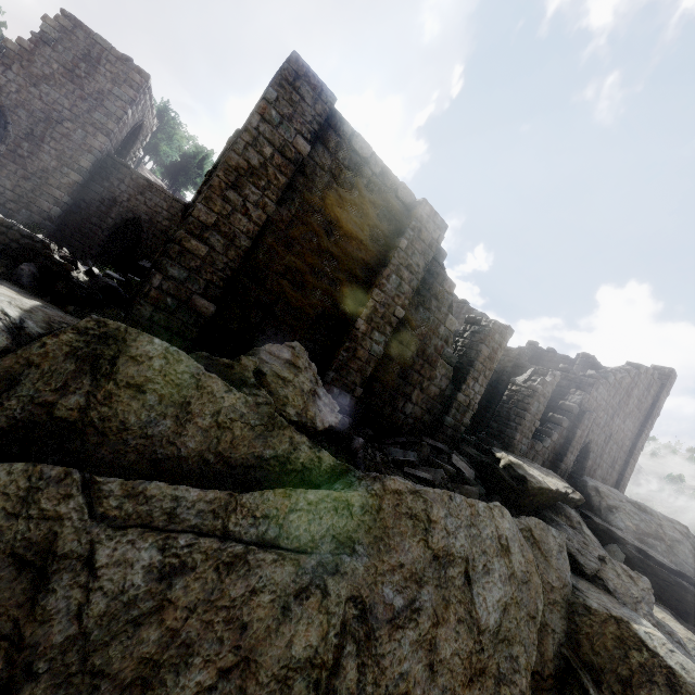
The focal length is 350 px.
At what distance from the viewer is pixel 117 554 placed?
159 inches

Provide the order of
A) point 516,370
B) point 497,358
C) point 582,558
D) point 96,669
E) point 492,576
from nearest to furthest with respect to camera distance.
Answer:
1. point 96,669
2. point 492,576
3. point 582,558
4. point 497,358
5. point 516,370

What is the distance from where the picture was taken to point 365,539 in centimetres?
578

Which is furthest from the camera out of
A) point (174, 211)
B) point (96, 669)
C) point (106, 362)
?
point (174, 211)

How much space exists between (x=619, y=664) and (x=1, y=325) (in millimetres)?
13142

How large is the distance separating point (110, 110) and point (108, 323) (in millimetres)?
19637

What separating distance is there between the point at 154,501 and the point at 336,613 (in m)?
3.00

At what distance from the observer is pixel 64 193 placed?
18.0 m

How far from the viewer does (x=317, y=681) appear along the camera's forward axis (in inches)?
179

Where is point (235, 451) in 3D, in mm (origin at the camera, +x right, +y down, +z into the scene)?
(-1888, 1742, 5836)

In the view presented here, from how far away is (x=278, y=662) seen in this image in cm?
443

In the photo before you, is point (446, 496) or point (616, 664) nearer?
point (446, 496)

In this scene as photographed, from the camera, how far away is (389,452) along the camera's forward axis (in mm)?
10039

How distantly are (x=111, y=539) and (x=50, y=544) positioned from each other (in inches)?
22.2

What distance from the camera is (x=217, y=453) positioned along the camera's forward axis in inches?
225

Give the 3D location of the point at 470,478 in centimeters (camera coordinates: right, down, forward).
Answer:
(359, 382, 1013)

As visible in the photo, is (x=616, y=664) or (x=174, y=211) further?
(x=174, y=211)

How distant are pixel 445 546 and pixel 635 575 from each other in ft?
27.5

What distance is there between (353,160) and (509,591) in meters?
10.3

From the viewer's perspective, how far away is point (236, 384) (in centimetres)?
630

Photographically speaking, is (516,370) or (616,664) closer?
(616,664)

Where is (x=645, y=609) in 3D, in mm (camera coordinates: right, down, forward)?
(7908, 6957, 9219)

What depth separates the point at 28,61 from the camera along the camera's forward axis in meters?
16.8
